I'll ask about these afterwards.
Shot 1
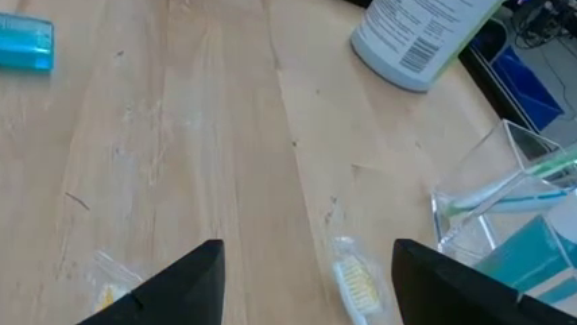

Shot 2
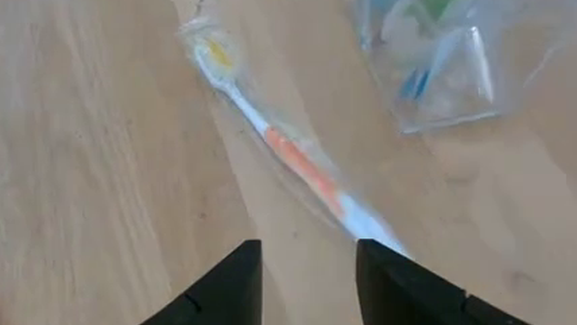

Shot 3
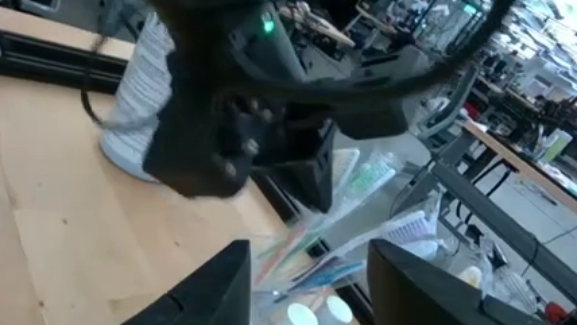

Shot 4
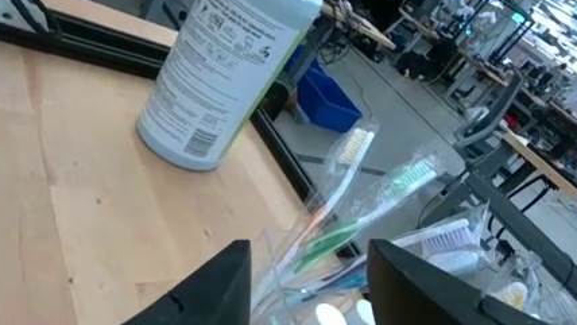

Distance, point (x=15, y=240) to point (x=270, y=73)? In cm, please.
In the real scene, point (x=15, y=240) and point (x=270, y=73) are separated by 25.7 cm, point to point.
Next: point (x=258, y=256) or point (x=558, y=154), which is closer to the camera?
Comparing how far point (x=258, y=256) and point (x=558, y=154) are from the camera, the nearer is point (x=258, y=256).
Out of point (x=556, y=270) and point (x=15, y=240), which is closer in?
Comparing point (x=556, y=270) with point (x=15, y=240), the nearer to the camera is point (x=15, y=240).
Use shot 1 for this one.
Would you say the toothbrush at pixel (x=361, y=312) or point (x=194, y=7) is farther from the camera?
Of the toothbrush at pixel (x=361, y=312) and point (x=194, y=7), the one with the larger depth is point (x=194, y=7).
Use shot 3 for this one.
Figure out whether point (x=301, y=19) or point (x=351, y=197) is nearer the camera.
Looking at point (x=351, y=197) and point (x=301, y=19), the camera sits closer to point (x=351, y=197).
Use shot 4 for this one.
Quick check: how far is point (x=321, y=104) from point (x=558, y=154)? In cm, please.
In the real scene, point (x=321, y=104) and point (x=558, y=154) are separated by 144.9 cm, point to point.
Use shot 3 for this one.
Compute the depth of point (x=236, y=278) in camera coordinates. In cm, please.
The distance from the camera to point (x=236, y=278) comes out to 8.1 cm.
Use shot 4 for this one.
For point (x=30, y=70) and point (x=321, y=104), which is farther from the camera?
Comparing point (x=321, y=104) and point (x=30, y=70), the more distant object is point (x=321, y=104).
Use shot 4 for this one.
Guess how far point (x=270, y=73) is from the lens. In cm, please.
Along the camera's viewing axis, point (x=270, y=73) is 42.1 cm out.
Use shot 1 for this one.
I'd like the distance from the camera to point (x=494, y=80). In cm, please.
The depth of point (x=494, y=80) is 55.2 cm.
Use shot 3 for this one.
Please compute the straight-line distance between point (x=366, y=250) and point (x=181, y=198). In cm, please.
The Euclidean distance from point (x=366, y=250) to point (x=181, y=198) measures 23.1 cm.
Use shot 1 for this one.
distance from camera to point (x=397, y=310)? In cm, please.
Looking through the camera, point (x=397, y=310) is about 25.1 cm away.
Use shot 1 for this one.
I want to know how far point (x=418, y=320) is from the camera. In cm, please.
The z-distance from the camera to point (x=418, y=320) is 9.1 cm.
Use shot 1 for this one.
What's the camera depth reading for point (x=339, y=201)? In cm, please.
Point (x=339, y=201) appears at a camera distance of 29.4 cm.
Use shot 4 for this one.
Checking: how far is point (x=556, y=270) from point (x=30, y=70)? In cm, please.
The estimated distance from point (x=30, y=70) to point (x=556, y=270) is 250.7 cm.
